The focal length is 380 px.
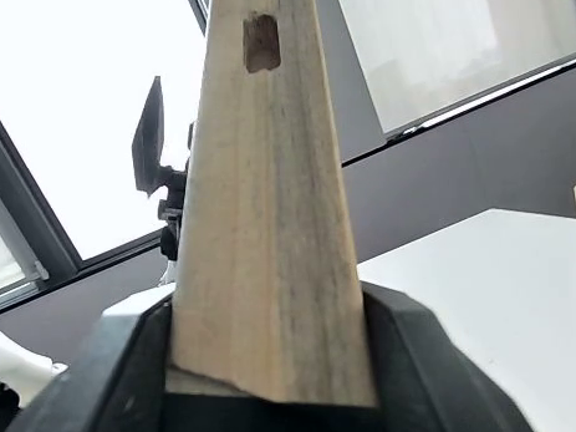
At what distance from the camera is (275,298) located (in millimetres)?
84

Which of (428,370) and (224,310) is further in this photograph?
(224,310)

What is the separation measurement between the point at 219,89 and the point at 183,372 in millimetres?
77

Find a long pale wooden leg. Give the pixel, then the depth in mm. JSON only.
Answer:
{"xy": [266, 198], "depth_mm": 95}

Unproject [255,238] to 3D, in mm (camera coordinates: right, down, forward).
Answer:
(-8, 5, 91)

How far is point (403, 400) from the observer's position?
6.5 cm

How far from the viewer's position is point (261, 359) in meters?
0.078

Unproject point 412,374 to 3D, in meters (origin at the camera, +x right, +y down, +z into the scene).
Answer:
(0.022, 0.027, 0.063)

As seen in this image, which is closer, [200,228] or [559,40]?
[200,228]

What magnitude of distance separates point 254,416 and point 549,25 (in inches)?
80.66

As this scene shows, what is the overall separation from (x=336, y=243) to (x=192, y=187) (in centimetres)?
4.1

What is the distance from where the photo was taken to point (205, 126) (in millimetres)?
108

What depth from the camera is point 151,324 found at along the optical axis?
0.243 feet

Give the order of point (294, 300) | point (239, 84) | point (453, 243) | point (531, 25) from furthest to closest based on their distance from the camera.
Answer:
point (531, 25), point (453, 243), point (239, 84), point (294, 300)

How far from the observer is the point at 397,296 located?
85 mm

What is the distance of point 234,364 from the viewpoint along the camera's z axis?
3.08 inches

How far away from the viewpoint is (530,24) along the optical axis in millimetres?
1642
